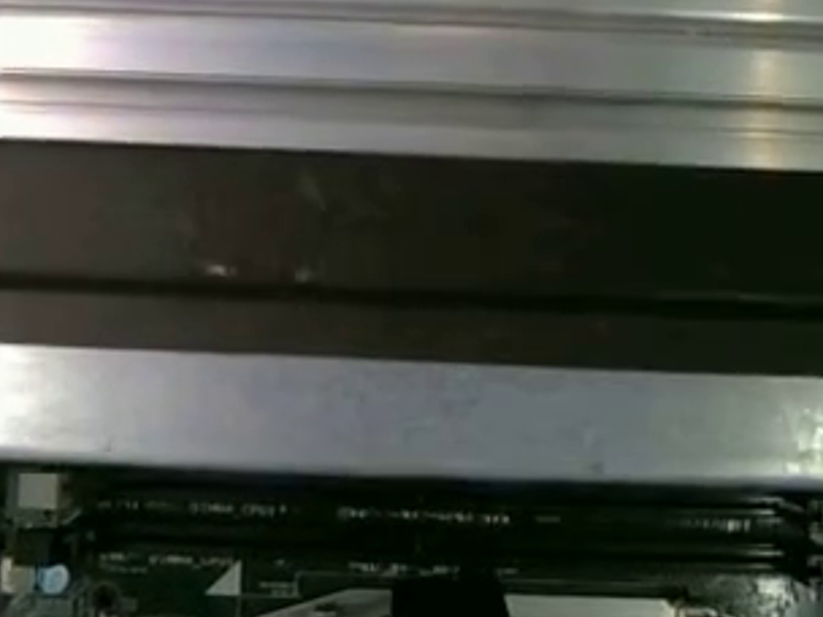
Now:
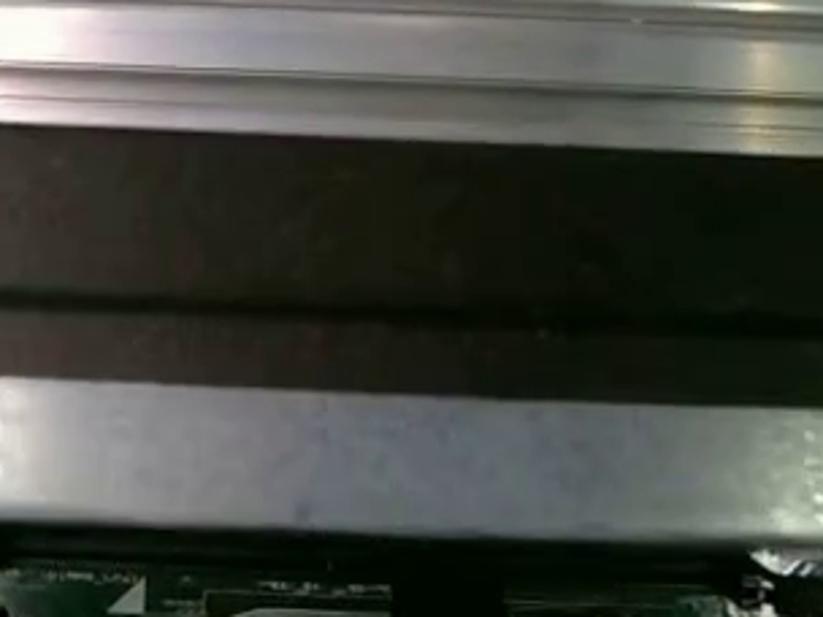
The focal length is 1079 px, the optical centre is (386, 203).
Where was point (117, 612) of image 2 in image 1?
[215, 594]
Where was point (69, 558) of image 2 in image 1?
[168, 543]
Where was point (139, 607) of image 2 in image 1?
[235, 589]
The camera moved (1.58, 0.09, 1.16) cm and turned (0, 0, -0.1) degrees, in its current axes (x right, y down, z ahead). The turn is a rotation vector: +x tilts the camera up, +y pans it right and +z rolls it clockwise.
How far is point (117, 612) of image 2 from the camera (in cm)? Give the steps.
Same point in image 1: (215, 594)
Lens distortion: small
With the camera's turn undone = (215, 594) rotated by (0, 0, 0.1) degrees = (214, 594)
Disparity in x = 214 − 117 = 97 px
Pixels from centre = 214 − 386 = -172 px
Depth = (focal length × move right − pixels from centre × move ahead) ÷ disparity = (1079 × 1.58 − (-172) × 1.16) ÷ 97 = (1704.82 − (-199.52)) ÷ 97 = 1904.34 ÷ 97 = 19.6 cm
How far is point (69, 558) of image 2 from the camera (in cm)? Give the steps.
Same point in image 1: (168, 543)
Lens distortion: small
With the camera's turn undone = (168, 543) rotated by (0, 0, 0.1) degrees = (167, 543)
Disparity in x = 167 − 69 = 98 px
Pixels from centre = 167 − 386 = -219 px
Depth = (focal length × move right − pixels from centre × move ahead) ÷ disparity = (1079 × 1.58 − (-219) × 1.16) ÷ 98 = (1704.82 − (-254.04)) ÷ 98 = 1958.86 ÷ 98 = 20.0 cm
